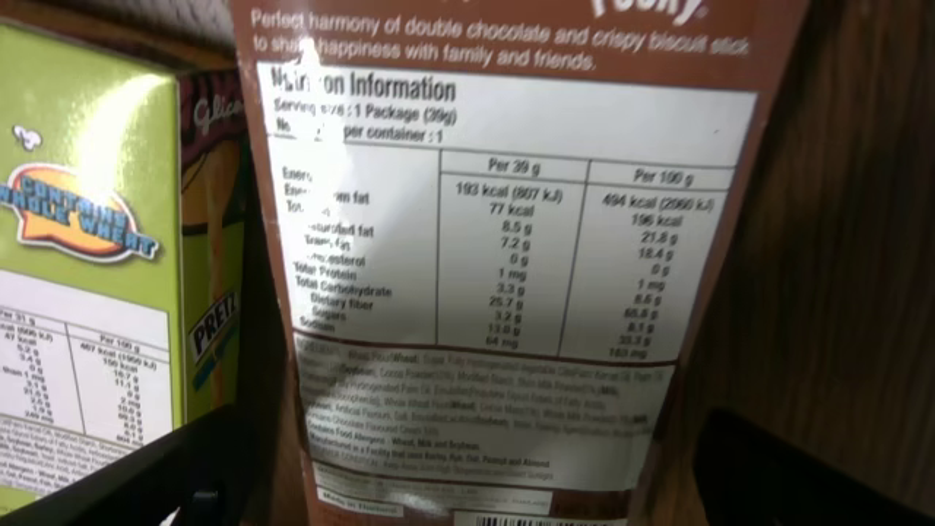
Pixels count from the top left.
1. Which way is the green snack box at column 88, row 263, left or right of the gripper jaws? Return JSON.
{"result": "left"}
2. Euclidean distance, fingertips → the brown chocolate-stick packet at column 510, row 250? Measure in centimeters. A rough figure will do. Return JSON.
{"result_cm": 4}
